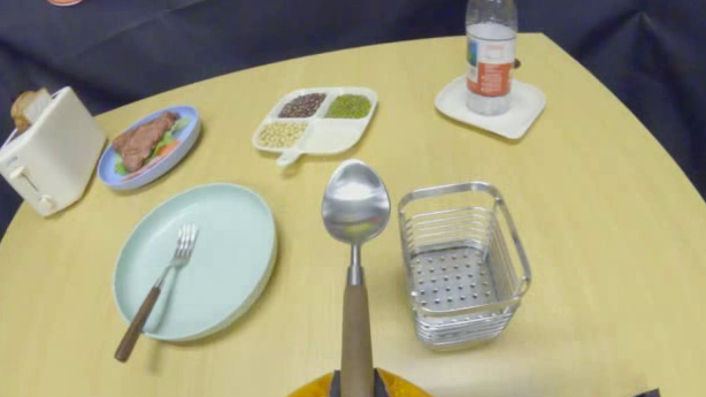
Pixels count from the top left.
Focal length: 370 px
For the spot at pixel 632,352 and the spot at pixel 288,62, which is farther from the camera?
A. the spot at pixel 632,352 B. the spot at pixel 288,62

B

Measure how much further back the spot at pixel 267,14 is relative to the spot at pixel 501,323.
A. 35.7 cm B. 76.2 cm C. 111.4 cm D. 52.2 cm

D

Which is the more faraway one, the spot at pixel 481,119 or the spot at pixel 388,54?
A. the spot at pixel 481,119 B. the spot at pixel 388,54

B

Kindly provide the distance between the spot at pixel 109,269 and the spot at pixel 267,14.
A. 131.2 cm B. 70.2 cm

B

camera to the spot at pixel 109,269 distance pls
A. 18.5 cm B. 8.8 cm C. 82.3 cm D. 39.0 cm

D

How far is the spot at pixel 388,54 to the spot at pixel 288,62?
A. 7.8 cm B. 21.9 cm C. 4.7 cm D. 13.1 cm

B

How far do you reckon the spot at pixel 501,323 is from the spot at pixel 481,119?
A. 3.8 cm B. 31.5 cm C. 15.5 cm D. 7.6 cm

B

